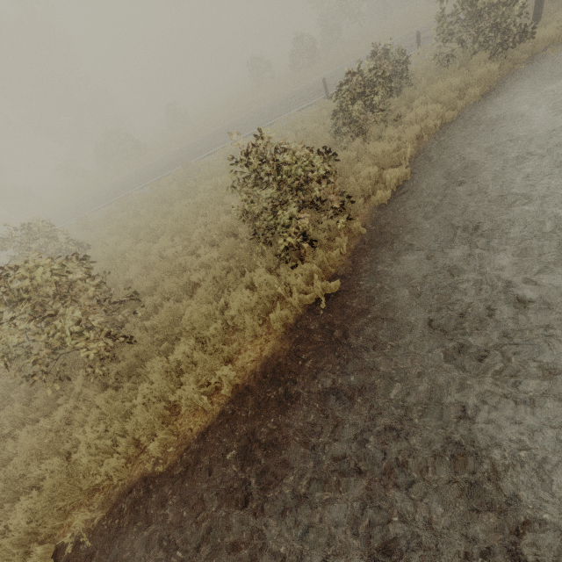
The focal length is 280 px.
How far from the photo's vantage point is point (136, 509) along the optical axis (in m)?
3.83

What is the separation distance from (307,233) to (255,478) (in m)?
4.18

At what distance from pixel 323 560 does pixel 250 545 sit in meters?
0.83

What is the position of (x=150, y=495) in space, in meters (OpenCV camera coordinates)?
(-1.81, 2.97, 3.89)

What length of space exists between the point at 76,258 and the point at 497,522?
26.0 ft

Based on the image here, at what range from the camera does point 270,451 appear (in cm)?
372

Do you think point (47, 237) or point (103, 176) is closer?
point (47, 237)

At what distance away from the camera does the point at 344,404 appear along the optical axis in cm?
379

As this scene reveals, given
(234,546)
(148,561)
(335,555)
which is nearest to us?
(335,555)

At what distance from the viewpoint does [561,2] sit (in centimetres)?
1118

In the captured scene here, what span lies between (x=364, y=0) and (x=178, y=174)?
1149 inches

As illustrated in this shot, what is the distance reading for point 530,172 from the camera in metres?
5.67

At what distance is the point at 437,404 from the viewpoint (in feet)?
11.1

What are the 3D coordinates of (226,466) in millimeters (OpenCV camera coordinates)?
(-728, 2503, 3787)

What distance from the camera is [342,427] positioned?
360cm

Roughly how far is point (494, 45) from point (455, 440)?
12.2 meters

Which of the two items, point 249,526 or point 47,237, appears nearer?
point 249,526

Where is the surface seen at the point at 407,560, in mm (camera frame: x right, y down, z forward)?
(1177, 2595, 2607)

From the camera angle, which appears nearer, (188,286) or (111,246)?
(188,286)

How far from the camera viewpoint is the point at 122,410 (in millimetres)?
4777

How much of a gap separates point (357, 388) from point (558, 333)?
2541mm

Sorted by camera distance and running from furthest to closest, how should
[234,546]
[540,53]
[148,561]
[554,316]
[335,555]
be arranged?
[540,53] > [554,316] > [148,561] > [234,546] > [335,555]
